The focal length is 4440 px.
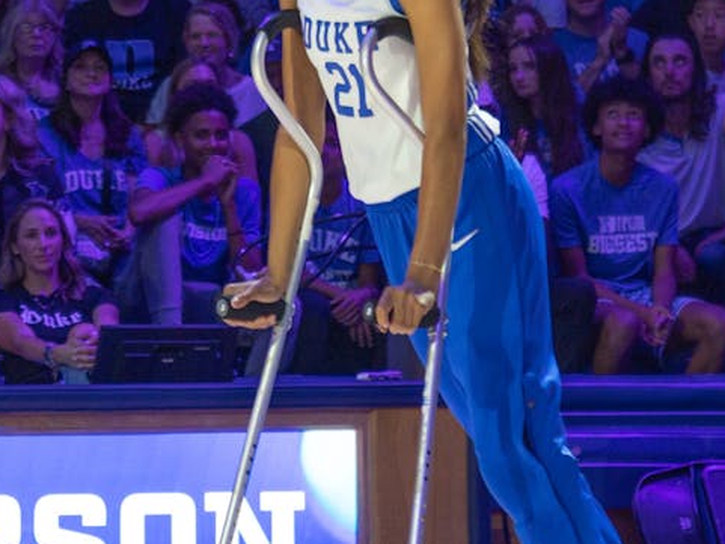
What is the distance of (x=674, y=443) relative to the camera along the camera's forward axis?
46.4ft

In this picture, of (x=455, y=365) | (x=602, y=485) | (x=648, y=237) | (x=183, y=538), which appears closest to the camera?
(x=455, y=365)

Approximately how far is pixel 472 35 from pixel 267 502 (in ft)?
9.91

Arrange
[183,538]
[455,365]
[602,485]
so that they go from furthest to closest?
[602,485], [183,538], [455,365]

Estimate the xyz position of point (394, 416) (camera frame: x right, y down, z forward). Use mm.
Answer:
(87, 397, 12198)

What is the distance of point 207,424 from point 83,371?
1.72 metres

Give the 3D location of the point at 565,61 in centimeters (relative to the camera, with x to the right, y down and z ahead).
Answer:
(81, -84, 1764)

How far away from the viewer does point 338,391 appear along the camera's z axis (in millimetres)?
12143

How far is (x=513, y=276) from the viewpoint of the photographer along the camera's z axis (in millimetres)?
8852

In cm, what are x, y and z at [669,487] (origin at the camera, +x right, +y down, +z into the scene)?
(94, 66, 1367)

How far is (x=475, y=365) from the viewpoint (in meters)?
8.75

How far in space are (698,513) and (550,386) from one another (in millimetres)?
4706

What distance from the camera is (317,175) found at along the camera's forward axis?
8.26 meters

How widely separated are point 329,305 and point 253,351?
2897 millimetres

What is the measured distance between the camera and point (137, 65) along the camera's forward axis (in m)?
17.8

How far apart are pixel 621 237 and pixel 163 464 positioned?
4.97 meters

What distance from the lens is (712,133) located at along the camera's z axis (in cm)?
1788

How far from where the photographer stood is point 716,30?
18569 millimetres

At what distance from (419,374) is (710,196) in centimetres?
547

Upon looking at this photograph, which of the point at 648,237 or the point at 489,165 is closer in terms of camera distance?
the point at 489,165

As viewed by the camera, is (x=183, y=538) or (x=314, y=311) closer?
(x=183, y=538)

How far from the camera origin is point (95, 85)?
16.7 meters

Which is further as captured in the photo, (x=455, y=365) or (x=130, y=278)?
(x=130, y=278)
